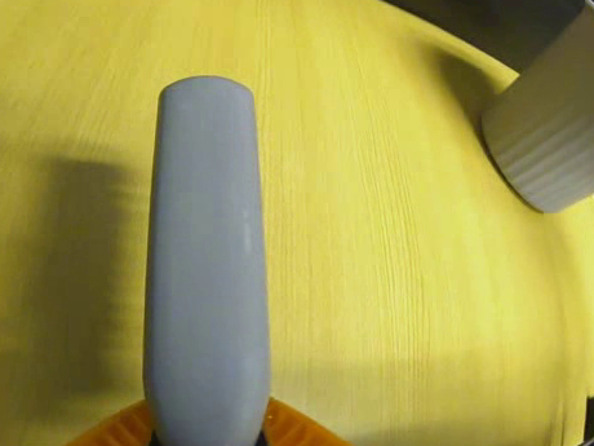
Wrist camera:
sensor-to-spot at pixel (0, 116) distance:
0.238 meters.
estimated 3D distance, the spot at pixel (510, 166) to the spot at pixel (180, 393):
0.496 meters.
the spot at pixel (313, 246) vs the spot at pixel (180, 393) farther:
The spot at pixel (313, 246).
camera range to the spot at pixel (127, 301):
0.225 meters.
how much farther the spot at pixel (510, 166) is than the spot at pixel (196, 358):
0.367 meters.
